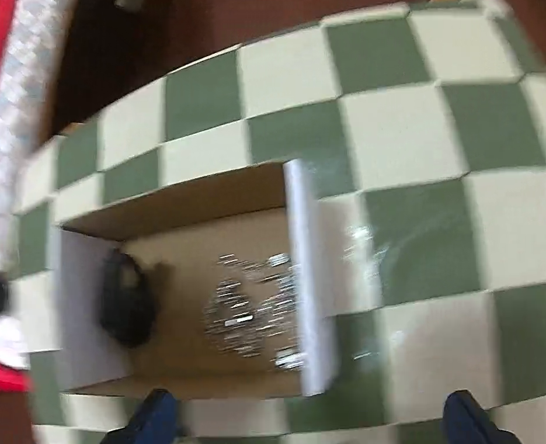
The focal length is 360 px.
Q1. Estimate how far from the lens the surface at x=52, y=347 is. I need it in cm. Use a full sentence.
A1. The distance between the lens and the surface at x=52, y=347 is 30.0 centimetres.

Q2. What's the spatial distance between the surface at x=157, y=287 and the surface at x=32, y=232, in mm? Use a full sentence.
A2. Between the surface at x=157, y=287 and the surface at x=32, y=232, the distance is 197 millimetres.

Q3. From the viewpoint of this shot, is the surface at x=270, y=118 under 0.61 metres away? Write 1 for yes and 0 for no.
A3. 1

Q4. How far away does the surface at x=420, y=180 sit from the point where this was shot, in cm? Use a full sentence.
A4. Along the camera's viewing axis, the surface at x=420, y=180 is 23.3 centimetres out.

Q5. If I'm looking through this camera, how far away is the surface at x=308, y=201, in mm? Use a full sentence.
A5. In camera coordinates, the surface at x=308, y=201 has a depth of 201 millimetres.

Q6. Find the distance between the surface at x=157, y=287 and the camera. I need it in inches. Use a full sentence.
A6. The surface at x=157, y=287 has a depth from the camera of 10.7 inches.

